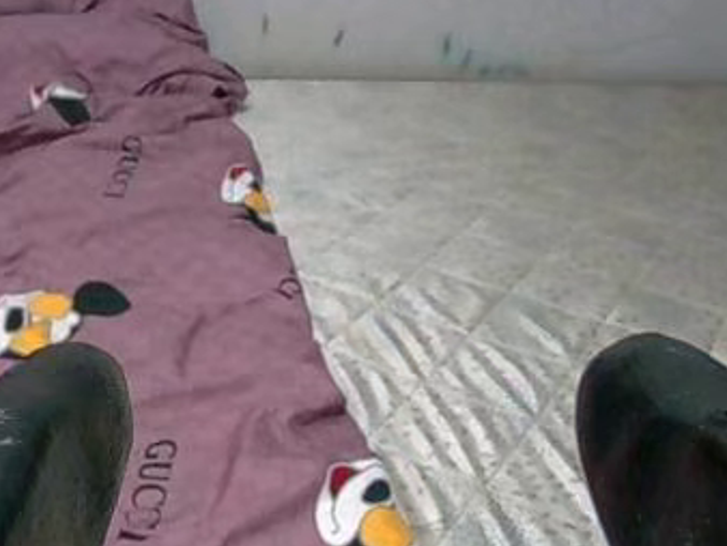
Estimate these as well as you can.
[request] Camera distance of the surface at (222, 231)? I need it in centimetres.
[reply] Around 87.7 centimetres
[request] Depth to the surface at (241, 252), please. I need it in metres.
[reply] Around 0.848 metres
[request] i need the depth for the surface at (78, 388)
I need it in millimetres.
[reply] Around 87 millimetres
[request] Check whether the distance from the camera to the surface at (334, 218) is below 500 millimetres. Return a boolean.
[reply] False
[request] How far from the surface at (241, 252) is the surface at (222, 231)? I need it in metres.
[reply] Around 0.044 metres
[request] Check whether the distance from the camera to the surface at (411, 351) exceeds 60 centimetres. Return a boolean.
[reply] True
